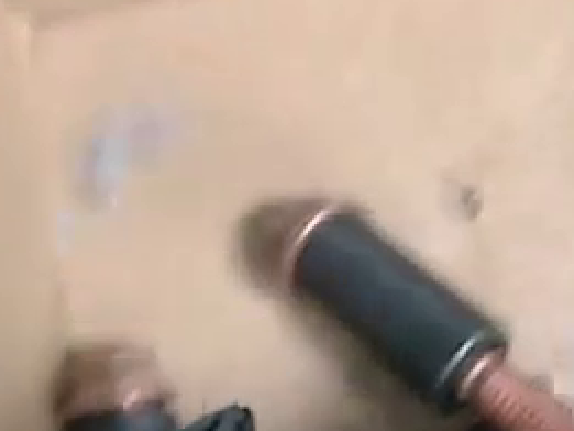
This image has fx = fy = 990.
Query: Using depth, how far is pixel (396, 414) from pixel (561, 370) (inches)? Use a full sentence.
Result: Measured point to point, pixel (396, 414) and pixel (561, 370) are 1.2 inches apart.
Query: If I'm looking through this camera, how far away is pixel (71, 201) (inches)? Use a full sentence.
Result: The distance between the camera and pixel (71, 201) comes out to 7.7 inches.
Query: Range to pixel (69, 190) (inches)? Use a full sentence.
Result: Along the camera's viewing axis, pixel (69, 190) is 7.7 inches out.
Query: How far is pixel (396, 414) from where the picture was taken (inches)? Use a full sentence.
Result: The image puts pixel (396, 414) at a depth of 7.0 inches.
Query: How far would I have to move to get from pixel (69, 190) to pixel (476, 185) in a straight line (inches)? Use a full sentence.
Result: The vector from pixel (69, 190) to pixel (476, 185) has a length of 3.1 inches.
